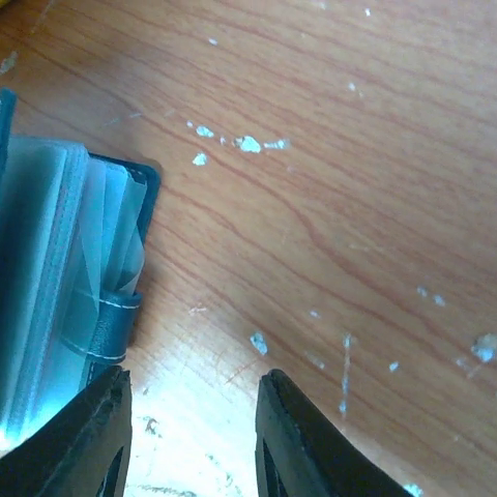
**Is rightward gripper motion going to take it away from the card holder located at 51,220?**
Yes.

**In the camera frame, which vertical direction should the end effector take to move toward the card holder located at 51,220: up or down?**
Up.

